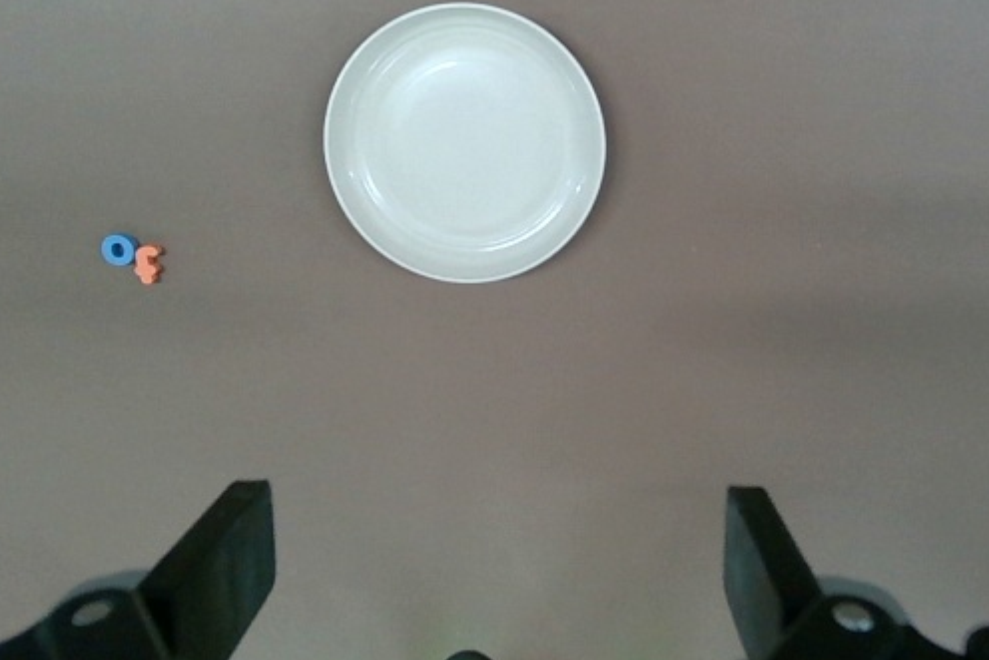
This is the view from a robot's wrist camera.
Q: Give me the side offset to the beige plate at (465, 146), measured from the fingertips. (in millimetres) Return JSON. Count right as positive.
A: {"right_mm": -52}
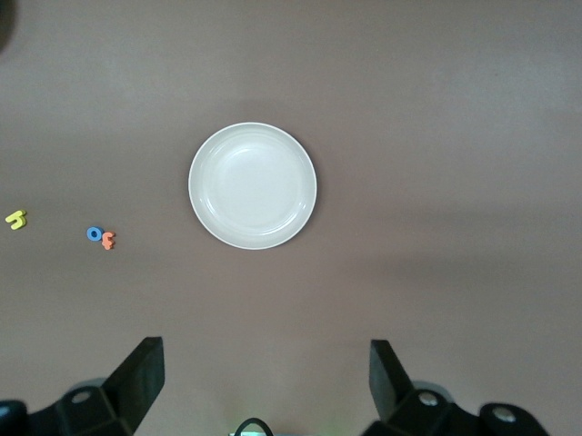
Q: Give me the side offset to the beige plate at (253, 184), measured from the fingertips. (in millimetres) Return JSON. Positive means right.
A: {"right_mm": -49}
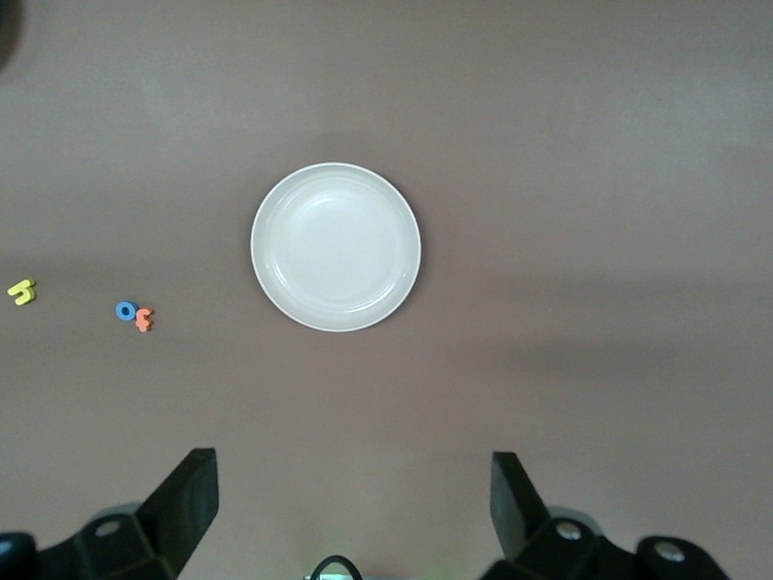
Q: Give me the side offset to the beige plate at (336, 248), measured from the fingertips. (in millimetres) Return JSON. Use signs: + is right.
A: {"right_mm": -49}
